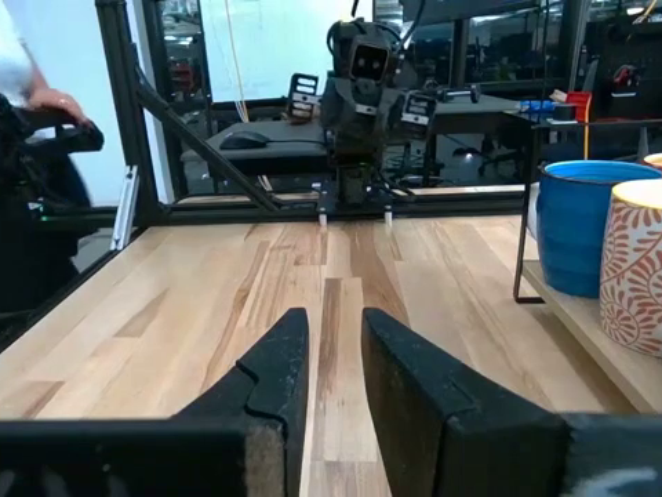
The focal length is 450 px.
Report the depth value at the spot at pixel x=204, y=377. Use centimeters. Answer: 37.8 cm
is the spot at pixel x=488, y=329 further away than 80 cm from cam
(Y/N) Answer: N
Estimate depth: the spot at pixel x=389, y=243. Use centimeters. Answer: 65.5 cm
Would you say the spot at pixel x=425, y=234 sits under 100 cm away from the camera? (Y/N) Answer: Y
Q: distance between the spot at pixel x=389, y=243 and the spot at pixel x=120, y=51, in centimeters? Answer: 50.2 cm
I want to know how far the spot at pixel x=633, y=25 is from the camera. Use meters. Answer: 2.523 m
